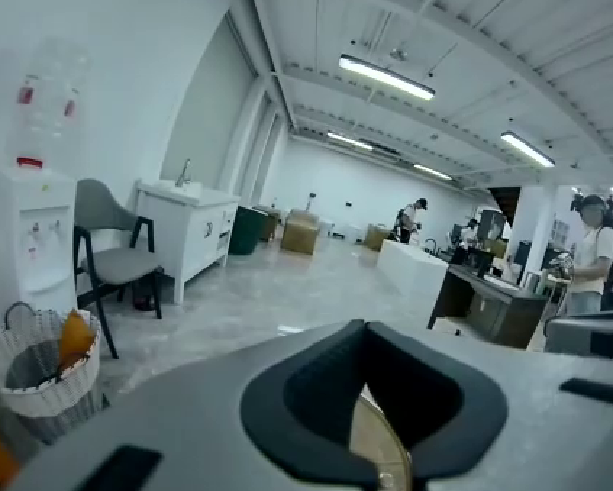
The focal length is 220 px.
1. Given the point at 519,339 and the point at 458,164, return the one farther from the camera.
The point at 458,164
2. Given the point at 389,216 and the point at 402,306, return the one farther from the camera.
The point at 389,216
3. Given the point at 181,141 and the point at 432,120, return the one farther from the camera.
The point at 432,120
4. How far away does the point at 294,204 sit from the point where this was shot in centimeters?
457 centimeters
5. Estimate how far the point at 458,164 lies from the point at 181,141 in the physical scene. (in centimeters)
482 centimeters
